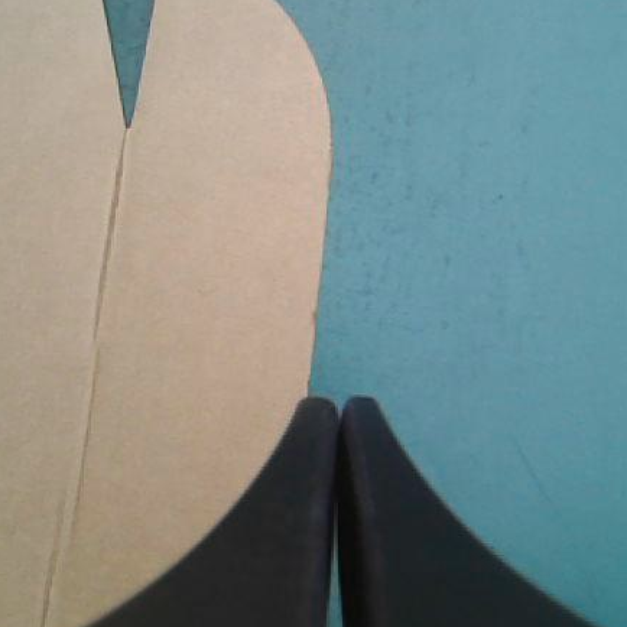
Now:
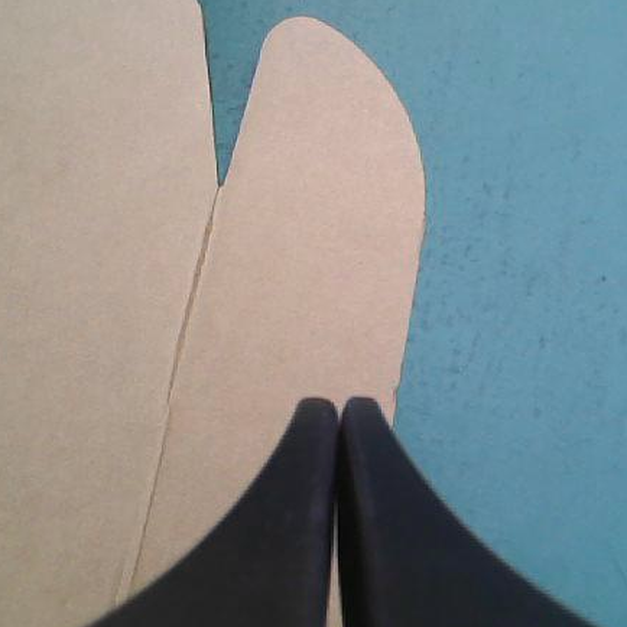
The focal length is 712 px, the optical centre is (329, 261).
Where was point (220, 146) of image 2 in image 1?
[124, 88]
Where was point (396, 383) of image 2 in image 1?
[314, 308]
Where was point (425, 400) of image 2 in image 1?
[341, 321]
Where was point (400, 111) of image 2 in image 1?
[303, 44]
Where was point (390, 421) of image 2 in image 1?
[310, 343]
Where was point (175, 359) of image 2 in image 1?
[98, 300]
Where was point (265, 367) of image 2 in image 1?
[187, 302]
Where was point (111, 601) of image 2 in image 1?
[57, 529]
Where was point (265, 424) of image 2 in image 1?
[191, 355]
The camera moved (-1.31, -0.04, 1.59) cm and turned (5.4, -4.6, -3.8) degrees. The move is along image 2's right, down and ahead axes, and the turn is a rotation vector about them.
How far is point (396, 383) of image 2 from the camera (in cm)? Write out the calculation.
In image 1: (314, 308)
Lens distortion: small
With the camera's turn undone = (314, 308) rotated by (-5.4, 4.6, 3.8) degrees = (366, 377)
Parallax in x = 366 − 396 = -30 px
Pixels from centre = 366 − 329 = 37 px
Depth = (focal length × move right − pixels from centre × move ahead) ÷ parallax = (712 × (-1.31) − 37 × 1.59) ÷ (-30) = (-932.72 − 58.83) ÷ (-30) = -991.55 ÷ (-30) = 33.1 cm
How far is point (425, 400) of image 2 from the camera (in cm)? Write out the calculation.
In image 1: (341, 321)
Lens distortion: small
With the camera's turn undone = (341, 321) rotated by (-5.4, 4.6, 3.8) degrees = (393, 392)
Parallax in x = 393 − 425 = -32 px
Pixels from centre = 393 − 329 = 64 px
Depth = (focal length × move right − pixels from centre × move ahead) ÷ parallax = (712 × (-1.31) − 64 × 1.59) ÷ (-32) = (-932.72 − 101.76) ÷ (-32) = -1034.48 ÷ (-32) = 32.3 cm
